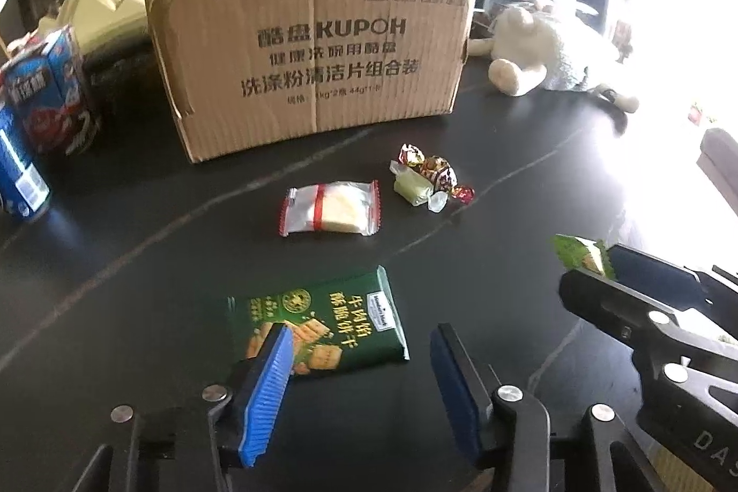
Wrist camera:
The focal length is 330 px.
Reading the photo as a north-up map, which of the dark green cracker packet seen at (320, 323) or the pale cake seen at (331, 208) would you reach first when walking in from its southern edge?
the dark green cracker packet

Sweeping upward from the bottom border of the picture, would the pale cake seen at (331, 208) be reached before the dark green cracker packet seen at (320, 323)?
no

